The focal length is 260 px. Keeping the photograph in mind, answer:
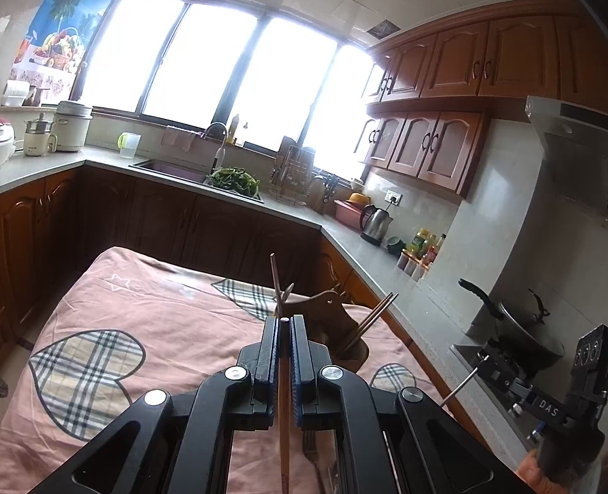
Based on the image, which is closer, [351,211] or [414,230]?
[414,230]

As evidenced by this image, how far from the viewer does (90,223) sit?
1.106 metres

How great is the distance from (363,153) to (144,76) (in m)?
1.820

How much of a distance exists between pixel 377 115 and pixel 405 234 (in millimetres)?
892

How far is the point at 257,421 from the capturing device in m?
0.065

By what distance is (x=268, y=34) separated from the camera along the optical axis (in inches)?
62.50

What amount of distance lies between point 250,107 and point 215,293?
1.730m

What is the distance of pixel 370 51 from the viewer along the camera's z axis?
5.486ft

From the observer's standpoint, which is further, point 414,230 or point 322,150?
point 322,150

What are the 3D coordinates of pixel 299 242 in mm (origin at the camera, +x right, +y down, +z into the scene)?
(-25, -27, 1495)

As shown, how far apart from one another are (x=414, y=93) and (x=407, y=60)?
0.361m

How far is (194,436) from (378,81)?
203.4 centimetres

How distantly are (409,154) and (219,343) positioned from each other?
4.488 ft

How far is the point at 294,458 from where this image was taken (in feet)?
0.893

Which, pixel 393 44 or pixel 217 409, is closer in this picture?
pixel 217 409

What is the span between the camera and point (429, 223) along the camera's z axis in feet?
4.744

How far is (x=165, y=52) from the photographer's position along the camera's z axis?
4.623 ft

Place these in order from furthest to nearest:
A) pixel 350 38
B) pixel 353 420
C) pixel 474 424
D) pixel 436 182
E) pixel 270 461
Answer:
pixel 350 38
pixel 436 182
pixel 474 424
pixel 270 461
pixel 353 420

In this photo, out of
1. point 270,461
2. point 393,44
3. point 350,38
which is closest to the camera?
point 270,461

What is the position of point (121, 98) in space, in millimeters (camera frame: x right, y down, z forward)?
(-1403, -1209, 1445)

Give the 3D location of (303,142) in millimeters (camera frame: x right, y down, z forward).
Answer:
(9, -843, 2006)

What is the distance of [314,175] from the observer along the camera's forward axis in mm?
1786

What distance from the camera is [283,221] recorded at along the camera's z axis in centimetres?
142.9
